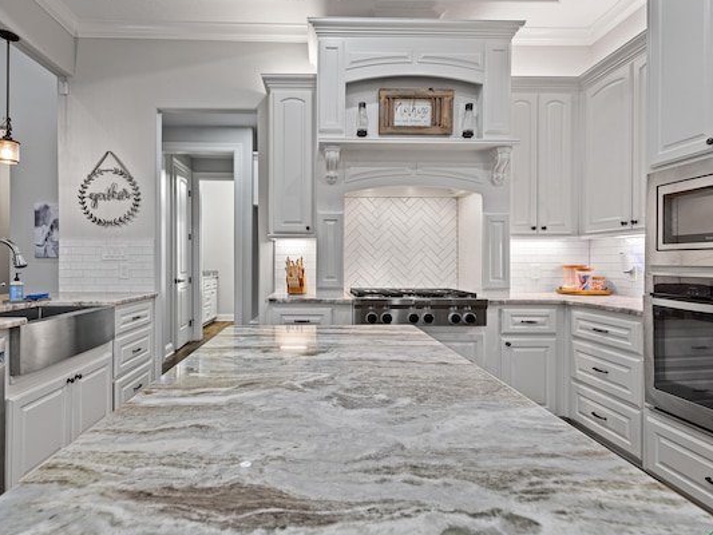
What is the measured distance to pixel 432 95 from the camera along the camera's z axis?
3.49 m

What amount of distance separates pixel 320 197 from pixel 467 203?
4.00 ft

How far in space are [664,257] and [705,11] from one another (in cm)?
109

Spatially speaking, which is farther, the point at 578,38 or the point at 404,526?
the point at 578,38

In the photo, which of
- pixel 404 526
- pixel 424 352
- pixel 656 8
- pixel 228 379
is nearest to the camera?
pixel 404 526

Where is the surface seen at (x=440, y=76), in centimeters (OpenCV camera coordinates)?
(62, -141, 350)

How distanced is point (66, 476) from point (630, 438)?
120 inches

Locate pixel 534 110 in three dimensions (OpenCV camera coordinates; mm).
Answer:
(1387, -1233, 3753)

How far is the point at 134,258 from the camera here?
377cm

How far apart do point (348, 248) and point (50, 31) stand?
2.79 m

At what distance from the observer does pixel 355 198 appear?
3940mm

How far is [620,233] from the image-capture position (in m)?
3.32

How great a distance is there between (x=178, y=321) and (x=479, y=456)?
222 inches

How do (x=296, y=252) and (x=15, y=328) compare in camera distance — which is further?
(x=296, y=252)

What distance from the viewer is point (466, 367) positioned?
115 centimetres

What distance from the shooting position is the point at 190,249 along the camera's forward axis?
20.1 ft

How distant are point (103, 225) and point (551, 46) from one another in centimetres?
405

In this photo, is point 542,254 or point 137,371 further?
point 542,254

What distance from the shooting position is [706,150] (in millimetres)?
2128

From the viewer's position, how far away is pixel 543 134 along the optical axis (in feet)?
12.3

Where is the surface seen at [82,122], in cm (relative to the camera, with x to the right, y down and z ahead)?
(-226, -120, 371)

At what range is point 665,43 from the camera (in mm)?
2353

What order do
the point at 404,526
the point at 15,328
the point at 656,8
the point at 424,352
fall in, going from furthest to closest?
the point at 656,8
the point at 15,328
the point at 424,352
the point at 404,526
